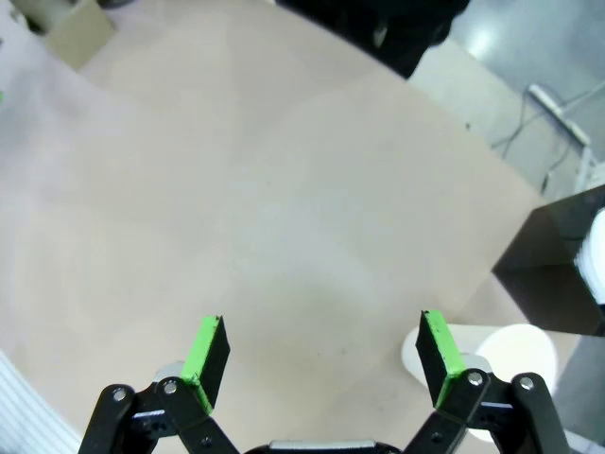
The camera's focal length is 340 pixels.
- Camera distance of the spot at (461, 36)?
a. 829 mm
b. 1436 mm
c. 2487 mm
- b. 1436 mm
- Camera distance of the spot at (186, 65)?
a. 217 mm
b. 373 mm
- b. 373 mm
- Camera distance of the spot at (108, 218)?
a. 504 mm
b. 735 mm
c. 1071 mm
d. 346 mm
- d. 346 mm
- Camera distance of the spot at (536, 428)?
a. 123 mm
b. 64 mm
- b. 64 mm
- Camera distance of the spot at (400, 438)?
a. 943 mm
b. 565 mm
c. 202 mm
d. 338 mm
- d. 338 mm
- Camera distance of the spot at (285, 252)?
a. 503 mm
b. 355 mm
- b. 355 mm
